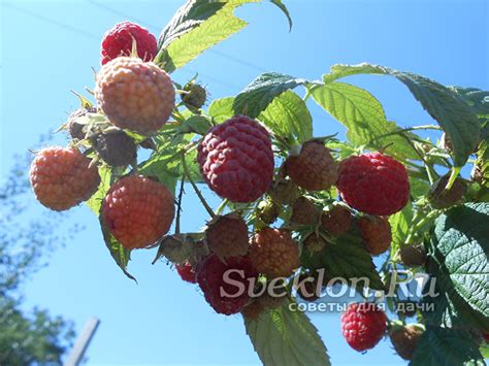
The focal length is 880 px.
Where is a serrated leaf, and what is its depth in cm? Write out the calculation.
Position in the image: (432, 103)
Edges: (333, 66), (478, 134)
Apparent size = √((478 − 333)² + (134 − 66)²) = 160 px
Actual size ≈ 4.4 cm
Depth = focal length × actual size / apparent size = 880 × 4.4 / 160 = 24.2 cm
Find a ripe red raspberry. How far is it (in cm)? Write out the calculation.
Position in the image: (237, 159)
Edges: (232, 118), (243, 202)
Apparent size = √((243 − 232)² + (202 − 118)²) = 85 px
Actual size ≈ 2.3 cm
Depth = focal length × actual size / apparent size = 880 × 2.3 / 85 = 23.8 cm
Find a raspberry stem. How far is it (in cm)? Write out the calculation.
Position in the image: (196, 188)
Edges: (182, 151), (213, 218)
Apparent size = √((213 − 182)² + (218 − 151)²) = 74 px
Actual size ≈ 2.2 cm
Depth = focal length × actual size / apparent size = 880 × 2.2 / 74 = 26.2 cm
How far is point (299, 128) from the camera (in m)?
0.28
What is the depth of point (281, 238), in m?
0.26
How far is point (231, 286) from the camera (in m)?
0.27
